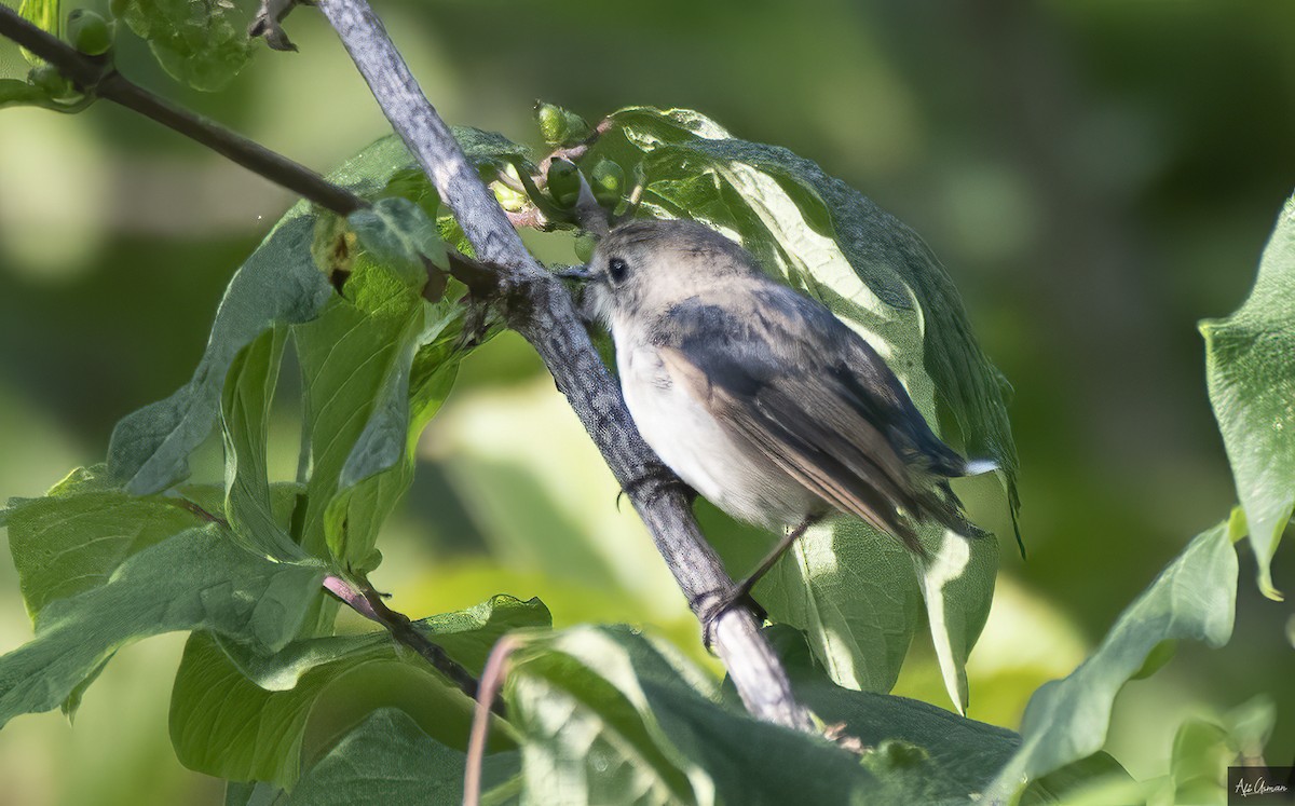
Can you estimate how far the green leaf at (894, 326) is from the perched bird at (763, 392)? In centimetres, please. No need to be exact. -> 8 centimetres
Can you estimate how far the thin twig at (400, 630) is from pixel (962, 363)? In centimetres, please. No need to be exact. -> 11 centimetres
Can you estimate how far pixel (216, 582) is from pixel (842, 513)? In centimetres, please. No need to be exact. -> 14 centimetres
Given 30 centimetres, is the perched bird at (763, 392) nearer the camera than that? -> No
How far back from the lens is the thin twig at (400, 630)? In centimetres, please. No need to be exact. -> 35 centimetres
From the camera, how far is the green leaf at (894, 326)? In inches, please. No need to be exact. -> 15 inches
